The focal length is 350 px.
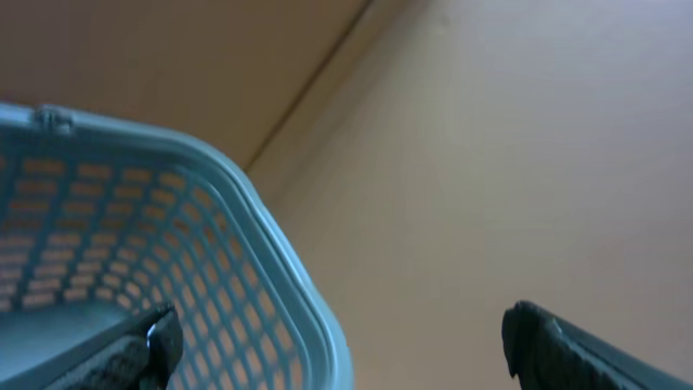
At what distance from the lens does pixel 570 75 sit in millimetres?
458

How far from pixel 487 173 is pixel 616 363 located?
48.1 centimetres

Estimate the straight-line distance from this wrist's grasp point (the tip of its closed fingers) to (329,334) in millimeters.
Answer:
225

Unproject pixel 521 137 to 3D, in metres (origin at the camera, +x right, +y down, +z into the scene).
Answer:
(0.243, -0.082, 0.489)

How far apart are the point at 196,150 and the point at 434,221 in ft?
1.190

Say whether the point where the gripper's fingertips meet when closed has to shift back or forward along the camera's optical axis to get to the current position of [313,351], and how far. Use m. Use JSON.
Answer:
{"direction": "forward", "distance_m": 0.206}

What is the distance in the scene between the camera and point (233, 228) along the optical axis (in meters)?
0.366

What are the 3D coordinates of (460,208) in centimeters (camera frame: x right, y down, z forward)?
(17.2, 1.9, 53.5)

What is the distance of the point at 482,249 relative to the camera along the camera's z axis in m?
0.517

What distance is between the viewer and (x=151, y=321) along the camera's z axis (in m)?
0.082

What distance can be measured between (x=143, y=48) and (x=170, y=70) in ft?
0.130

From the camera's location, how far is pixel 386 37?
1.904 feet

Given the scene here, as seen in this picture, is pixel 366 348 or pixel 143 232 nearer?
pixel 143 232

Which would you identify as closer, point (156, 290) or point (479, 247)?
point (156, 290)

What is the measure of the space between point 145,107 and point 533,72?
1.697ft

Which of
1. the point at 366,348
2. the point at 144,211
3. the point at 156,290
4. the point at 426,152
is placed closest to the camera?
the point at 144,211

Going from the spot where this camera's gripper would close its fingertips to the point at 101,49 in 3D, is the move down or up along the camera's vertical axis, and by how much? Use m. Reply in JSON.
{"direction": "up", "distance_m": 0.189}

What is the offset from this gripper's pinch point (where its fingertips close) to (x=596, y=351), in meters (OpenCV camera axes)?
(0.049, -0.004, -0.029)

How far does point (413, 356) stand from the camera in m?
0.572

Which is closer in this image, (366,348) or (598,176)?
(598,176)

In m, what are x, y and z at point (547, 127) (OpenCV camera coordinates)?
(0.270, -0.093, 0.472)

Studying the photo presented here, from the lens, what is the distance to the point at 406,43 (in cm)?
59.1

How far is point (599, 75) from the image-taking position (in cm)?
44.0

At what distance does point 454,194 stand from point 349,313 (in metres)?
0.289

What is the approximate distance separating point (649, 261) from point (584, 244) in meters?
0.066

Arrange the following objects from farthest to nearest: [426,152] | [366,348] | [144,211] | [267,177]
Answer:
[267,177]
[366,348]
[426,152]
[144,211]

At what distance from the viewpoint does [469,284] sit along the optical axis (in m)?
0.526
